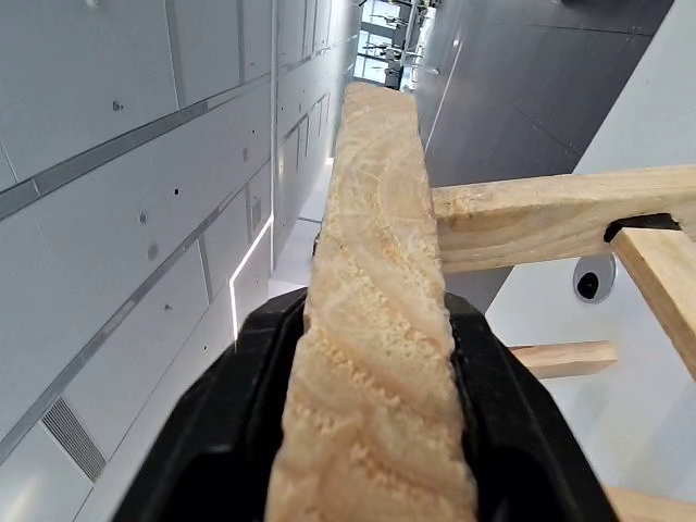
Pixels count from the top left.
Of the spot at pixel column 337, row 355 and the spot at pixel column 487, row 259, the more distant from the viewpoint is the spot at pixel column 487, row 259.
The distance from the camera to the spot at pixel column 410, row 146 comes out to 0.10 m.
From where the picture was taken, the spot at pixel column 406, row 325 is about 0.06 m away.
